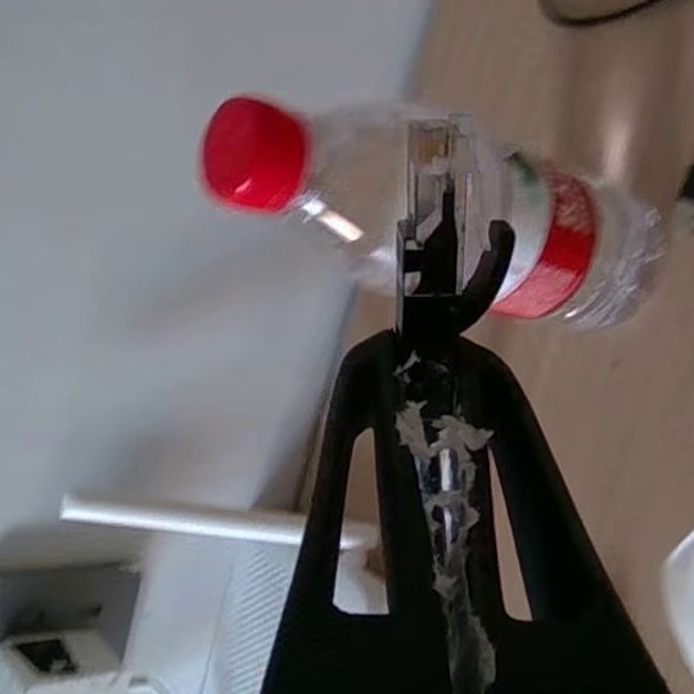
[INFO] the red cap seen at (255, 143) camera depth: 24 centimeters
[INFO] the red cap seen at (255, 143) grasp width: 3 centimeters
